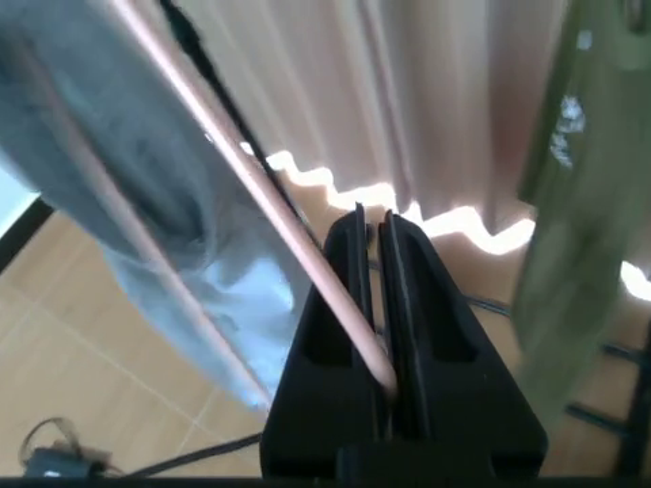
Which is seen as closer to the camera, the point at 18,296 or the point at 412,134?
the point at 412,134

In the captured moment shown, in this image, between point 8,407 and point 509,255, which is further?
point 8,407

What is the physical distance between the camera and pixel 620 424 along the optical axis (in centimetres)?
83.8

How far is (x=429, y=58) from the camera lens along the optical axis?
0.72 meters

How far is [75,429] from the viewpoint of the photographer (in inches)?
52.98

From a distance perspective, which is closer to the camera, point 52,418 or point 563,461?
point 563,461

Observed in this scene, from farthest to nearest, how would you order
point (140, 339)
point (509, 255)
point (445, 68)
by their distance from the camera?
point (140, 339) → point (509, 255) → point (445, 68)

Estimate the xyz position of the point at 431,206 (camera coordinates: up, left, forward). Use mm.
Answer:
(96, -276, 1126)

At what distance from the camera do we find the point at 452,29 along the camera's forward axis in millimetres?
657

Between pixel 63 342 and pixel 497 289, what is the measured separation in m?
1.40

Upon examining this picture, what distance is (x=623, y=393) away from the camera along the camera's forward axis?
86.3cm

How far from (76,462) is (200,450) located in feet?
1.27

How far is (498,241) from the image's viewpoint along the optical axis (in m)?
1.05

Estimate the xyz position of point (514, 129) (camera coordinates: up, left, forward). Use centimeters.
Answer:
(20.9, -34.6, 78.6)

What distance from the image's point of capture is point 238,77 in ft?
3.18

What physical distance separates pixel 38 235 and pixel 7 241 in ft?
0.35

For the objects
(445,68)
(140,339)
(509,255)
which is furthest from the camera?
(140,339)

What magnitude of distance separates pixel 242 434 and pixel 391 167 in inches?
31.31

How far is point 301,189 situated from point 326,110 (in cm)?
40.5

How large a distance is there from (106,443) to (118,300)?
45.4cm

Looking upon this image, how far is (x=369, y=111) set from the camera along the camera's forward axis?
35.22 inches

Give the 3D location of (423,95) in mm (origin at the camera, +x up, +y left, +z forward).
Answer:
(271, -181, 796)

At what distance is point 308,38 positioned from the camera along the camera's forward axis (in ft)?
2.54
